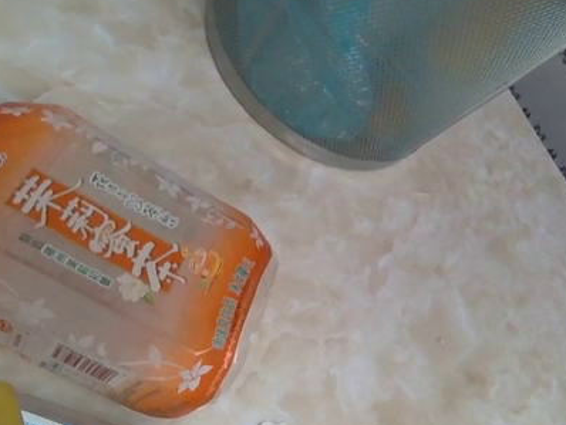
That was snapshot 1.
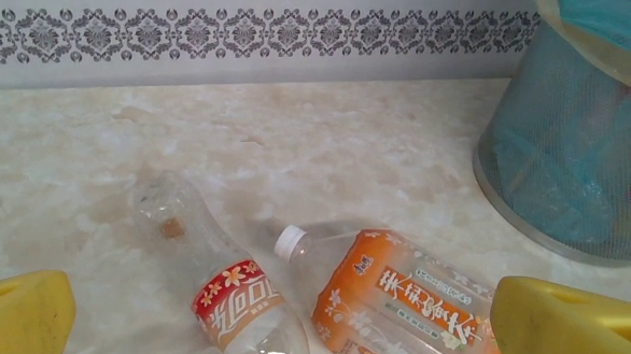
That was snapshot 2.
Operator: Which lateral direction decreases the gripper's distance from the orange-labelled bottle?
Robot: right
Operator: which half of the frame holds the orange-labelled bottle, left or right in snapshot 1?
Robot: left
